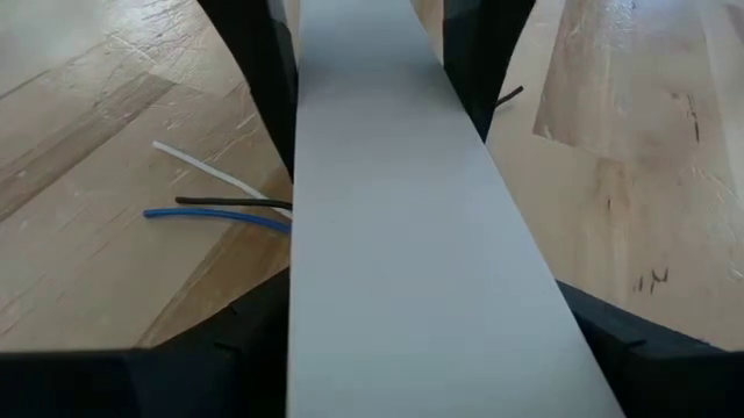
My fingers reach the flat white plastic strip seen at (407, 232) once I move 0 inches to the left, 1 inch up and 1 inch back.
